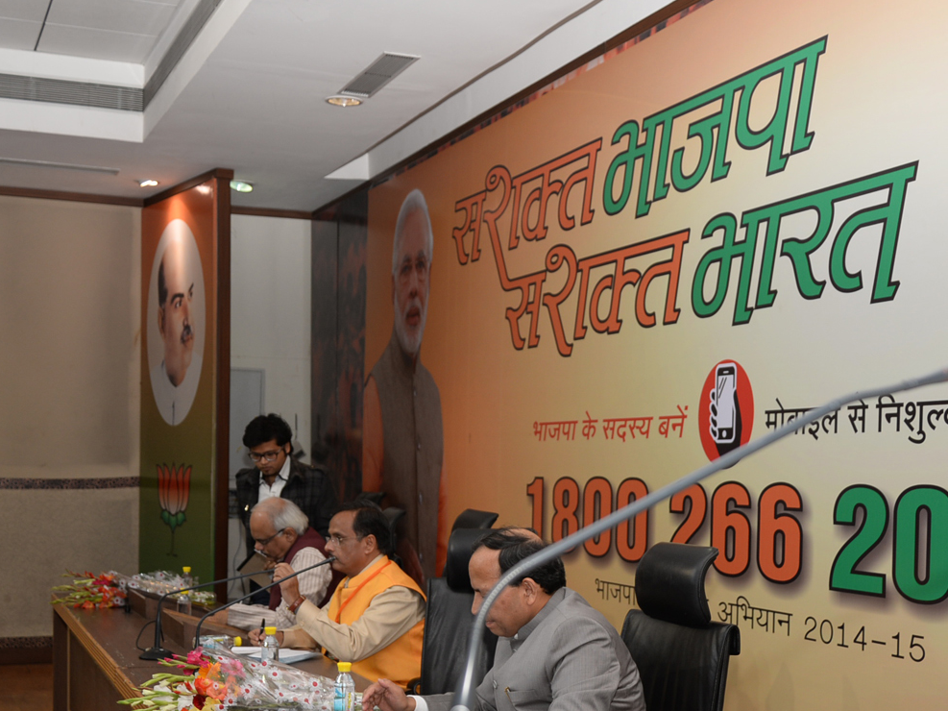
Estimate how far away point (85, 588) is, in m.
5.742
